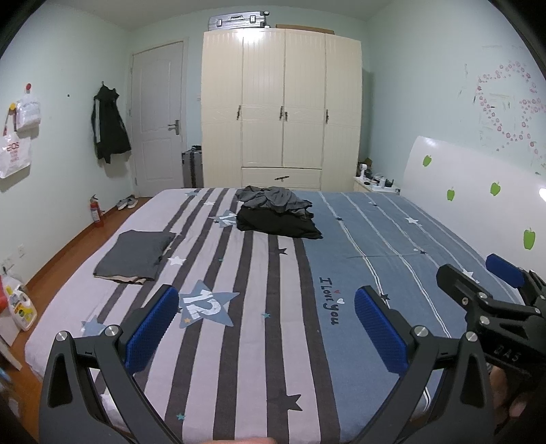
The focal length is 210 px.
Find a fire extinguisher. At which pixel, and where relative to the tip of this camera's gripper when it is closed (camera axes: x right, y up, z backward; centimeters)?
(96, 212), offset (-190.4, 15.5, -163.5)

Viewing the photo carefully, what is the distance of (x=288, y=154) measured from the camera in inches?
76.40

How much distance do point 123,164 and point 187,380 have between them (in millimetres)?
2899

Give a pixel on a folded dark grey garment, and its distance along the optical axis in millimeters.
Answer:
[135,256], 673 millimeters

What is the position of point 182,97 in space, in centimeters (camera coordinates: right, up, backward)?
(-106.0, 155.0, -210.6)

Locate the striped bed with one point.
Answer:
(358, 273)

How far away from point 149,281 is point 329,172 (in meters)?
1.88

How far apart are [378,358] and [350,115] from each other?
2.02 m

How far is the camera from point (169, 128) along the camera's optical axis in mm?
2272

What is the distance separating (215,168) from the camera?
6.491ft

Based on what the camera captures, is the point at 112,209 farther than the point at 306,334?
Yes

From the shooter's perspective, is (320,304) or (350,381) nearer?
(350,381)

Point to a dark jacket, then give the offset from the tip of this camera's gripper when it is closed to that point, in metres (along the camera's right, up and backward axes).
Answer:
(109,125), offset (-1.830, 1.167, -1.589)

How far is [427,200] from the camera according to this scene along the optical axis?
1197 mm

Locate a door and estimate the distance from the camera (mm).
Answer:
(159,120), 2210 mm

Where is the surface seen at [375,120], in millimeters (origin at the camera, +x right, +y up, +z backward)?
(1289, 1228, -2061)

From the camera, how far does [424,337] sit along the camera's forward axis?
59 millimetres

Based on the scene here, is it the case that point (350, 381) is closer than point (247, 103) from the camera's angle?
Yes

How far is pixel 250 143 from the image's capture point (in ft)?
6.21

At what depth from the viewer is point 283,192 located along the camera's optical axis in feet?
3.20

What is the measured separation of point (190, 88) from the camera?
2063 mm

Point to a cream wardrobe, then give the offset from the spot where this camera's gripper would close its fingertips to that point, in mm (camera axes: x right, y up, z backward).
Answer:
(282,109), offset (132, 1085, -1619)

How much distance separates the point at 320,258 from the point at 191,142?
7.496ft
